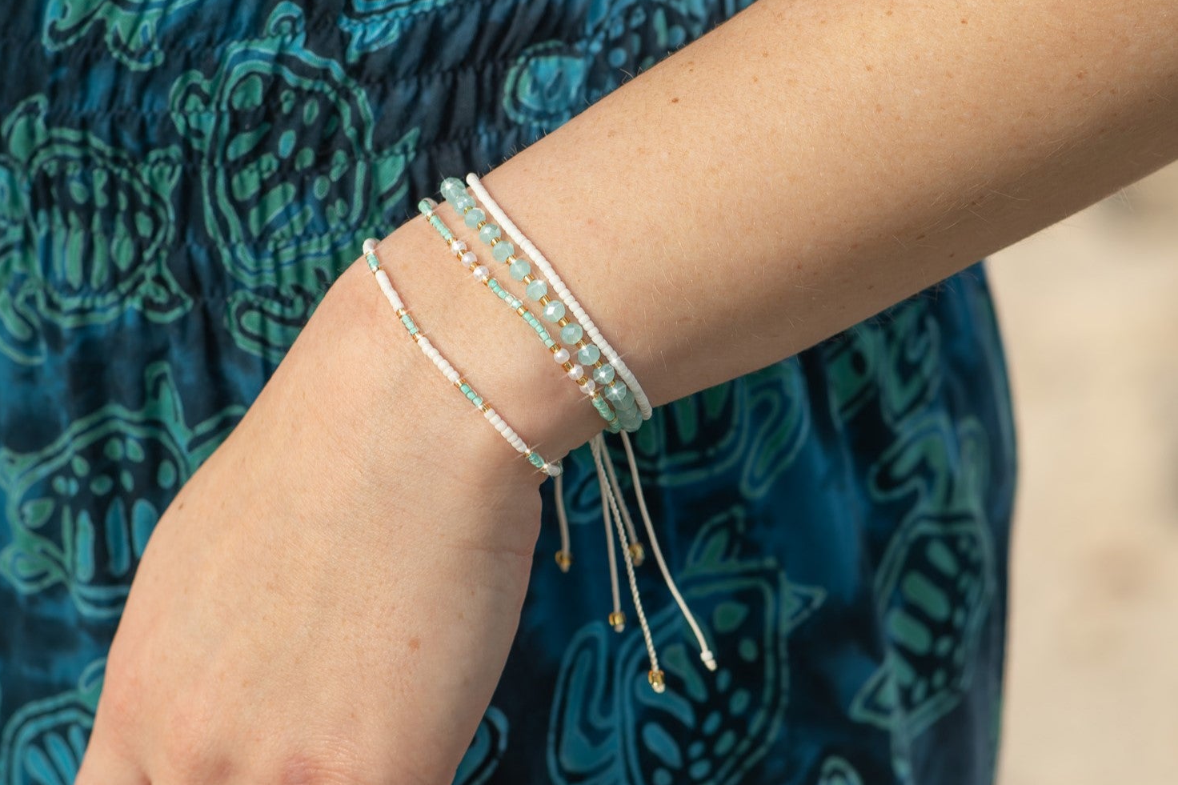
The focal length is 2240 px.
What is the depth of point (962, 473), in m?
0.571
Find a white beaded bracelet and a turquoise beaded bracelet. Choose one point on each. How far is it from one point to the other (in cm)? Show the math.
White beaded bracelet: at (557, 288), depth ≈ 42.0 cm
Turquoise beaded bracelet: at (549, 313), depth ≈ 41.9 cm
Gap across the image ≈ 0.5 cm
Depth gap = 42.0 − 41.9 = 0.1 cm
Straight-line distance = √(gap across the image² + depth gap²) = √(0.5² + 0.1²) = 0.5 cm
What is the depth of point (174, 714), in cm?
44.5
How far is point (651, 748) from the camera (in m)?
0.524
